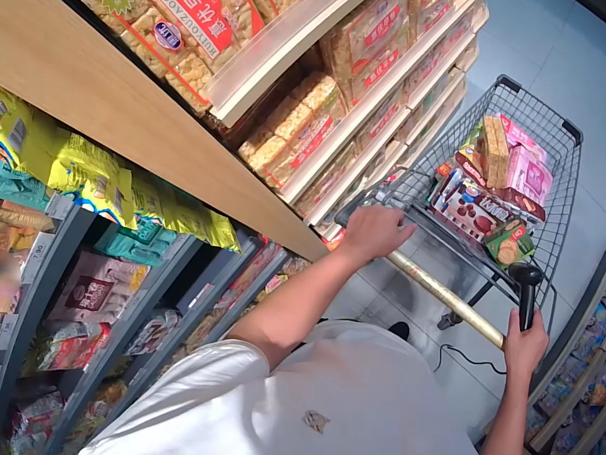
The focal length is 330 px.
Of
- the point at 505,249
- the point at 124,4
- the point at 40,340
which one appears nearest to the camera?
the point at 124,4

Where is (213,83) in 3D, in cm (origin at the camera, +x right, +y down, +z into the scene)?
(-10.4, -17.0, 34.5)

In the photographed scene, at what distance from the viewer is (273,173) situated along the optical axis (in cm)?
60.1

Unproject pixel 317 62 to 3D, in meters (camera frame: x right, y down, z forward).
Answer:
(0.029, -0.323, 0.576)

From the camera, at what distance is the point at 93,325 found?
594mm

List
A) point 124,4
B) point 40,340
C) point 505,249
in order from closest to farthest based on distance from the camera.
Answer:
point 124,4 → point 40,340 → point 505,249

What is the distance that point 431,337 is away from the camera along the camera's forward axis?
51.94 inches

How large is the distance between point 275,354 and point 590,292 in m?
1.543

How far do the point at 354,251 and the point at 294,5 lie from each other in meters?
0.377

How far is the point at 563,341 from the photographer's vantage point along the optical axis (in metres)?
1.053

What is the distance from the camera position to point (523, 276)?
49.2cm

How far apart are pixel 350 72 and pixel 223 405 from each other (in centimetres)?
55.1

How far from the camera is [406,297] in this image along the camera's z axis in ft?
4.578

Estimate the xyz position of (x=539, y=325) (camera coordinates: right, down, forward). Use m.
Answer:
(0.418, 0.166, 0.439)

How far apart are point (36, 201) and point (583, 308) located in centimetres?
182.9

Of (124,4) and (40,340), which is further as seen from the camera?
(40,340)

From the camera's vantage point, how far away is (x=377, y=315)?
1410 millimetres

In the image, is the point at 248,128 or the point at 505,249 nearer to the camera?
the point at 248,128

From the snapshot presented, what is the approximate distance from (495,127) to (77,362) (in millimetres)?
1336

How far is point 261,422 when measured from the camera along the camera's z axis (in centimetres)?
21.1

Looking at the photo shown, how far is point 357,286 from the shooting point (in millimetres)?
1488

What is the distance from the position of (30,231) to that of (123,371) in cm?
80.7
